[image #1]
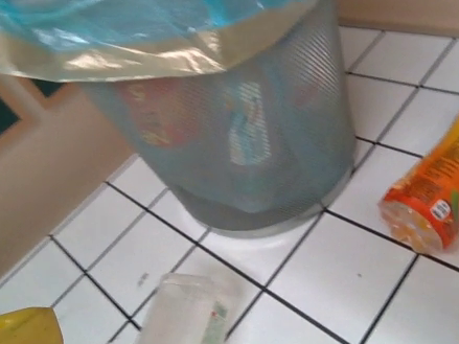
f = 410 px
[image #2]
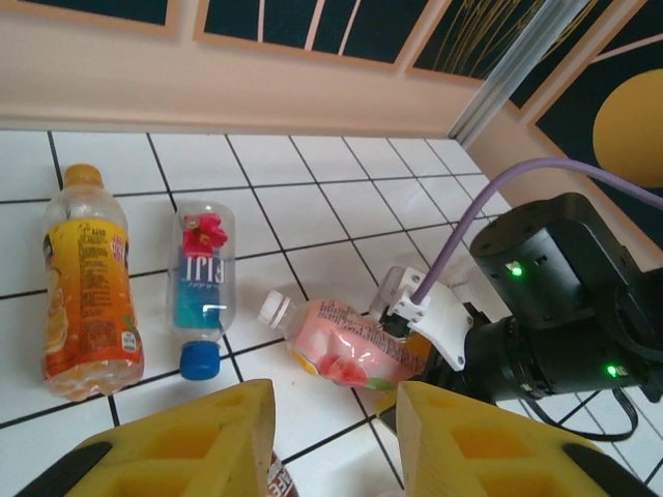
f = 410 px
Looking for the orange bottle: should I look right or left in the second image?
left

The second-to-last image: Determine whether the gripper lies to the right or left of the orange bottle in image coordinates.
left

